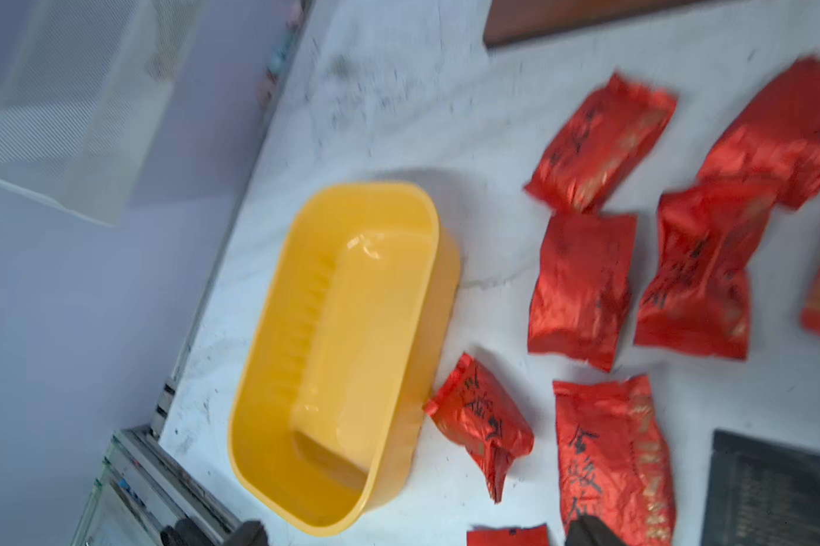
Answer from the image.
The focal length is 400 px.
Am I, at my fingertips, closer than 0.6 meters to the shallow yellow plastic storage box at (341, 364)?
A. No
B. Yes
B. Yes
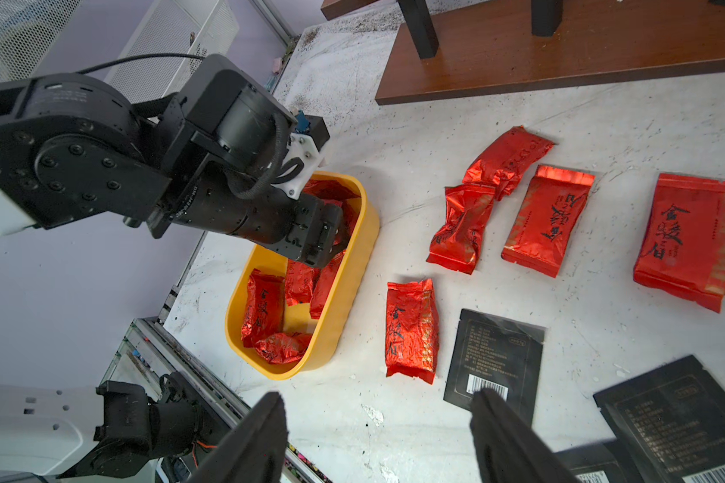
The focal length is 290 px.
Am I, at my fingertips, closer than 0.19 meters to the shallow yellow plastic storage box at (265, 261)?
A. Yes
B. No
B. No
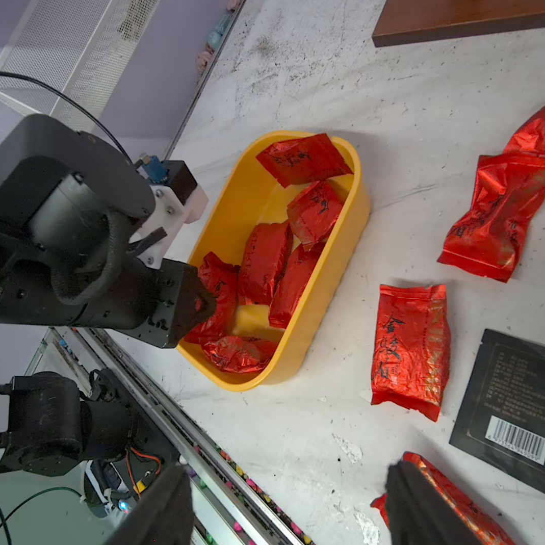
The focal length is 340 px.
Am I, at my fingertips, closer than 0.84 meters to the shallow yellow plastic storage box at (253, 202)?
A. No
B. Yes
B. Yes
